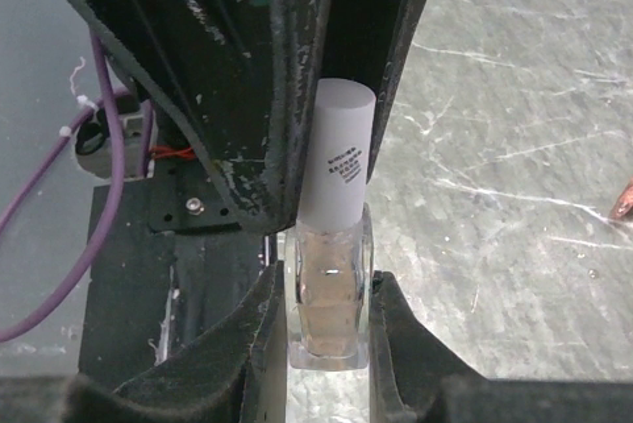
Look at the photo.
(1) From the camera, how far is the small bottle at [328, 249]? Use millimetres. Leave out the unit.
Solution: 124
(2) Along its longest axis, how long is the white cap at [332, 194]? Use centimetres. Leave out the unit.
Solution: 3.1
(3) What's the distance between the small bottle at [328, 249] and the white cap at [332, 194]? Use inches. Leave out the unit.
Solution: 0.5
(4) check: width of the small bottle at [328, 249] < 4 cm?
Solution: yes
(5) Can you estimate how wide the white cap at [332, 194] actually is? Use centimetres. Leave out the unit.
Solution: 1.3
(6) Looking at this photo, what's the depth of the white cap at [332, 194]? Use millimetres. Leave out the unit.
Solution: 118
